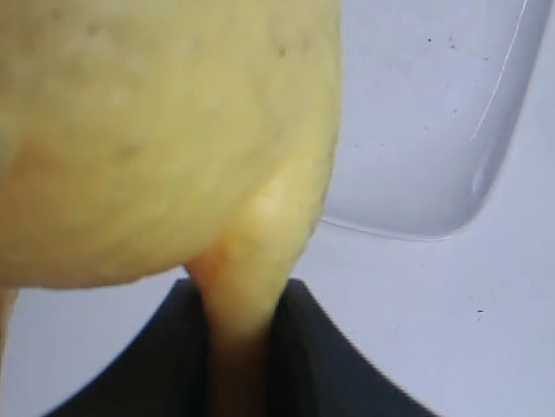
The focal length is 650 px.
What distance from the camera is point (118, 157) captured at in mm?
71

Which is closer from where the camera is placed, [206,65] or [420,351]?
[206,65]

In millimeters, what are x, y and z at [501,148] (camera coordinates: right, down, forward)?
(117, -32, 355)

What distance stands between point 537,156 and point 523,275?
6.4 centimetres

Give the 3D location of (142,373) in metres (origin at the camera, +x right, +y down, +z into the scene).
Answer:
(-0.017, 0.021, 0.082)

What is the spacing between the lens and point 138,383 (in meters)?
0.079

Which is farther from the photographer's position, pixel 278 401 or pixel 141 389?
pixel 278 401

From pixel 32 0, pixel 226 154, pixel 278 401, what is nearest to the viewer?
pixel 32 0

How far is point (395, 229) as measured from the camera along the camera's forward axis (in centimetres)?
34.0

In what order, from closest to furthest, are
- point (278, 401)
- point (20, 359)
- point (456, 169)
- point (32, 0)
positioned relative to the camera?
1. point (32, 0)
2. point (278, 401)
3. point (20, 359)
4. point (456, 169)

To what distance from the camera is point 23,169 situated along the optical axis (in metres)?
0.067

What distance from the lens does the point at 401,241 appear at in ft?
1.118

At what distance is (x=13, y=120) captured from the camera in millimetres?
64

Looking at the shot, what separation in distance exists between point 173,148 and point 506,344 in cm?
30.0

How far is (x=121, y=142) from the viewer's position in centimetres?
7.1

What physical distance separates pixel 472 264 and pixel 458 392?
6.3 cm

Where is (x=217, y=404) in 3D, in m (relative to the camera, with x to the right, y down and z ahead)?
(-0.010, 0.032, 0.108)

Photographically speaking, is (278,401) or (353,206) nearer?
(278,401)

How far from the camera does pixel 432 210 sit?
1.129 ft

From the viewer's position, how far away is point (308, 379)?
83 millimetres

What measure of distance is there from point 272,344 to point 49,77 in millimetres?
60

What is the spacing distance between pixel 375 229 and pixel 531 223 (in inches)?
3.23

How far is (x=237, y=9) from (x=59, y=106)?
0.026 m
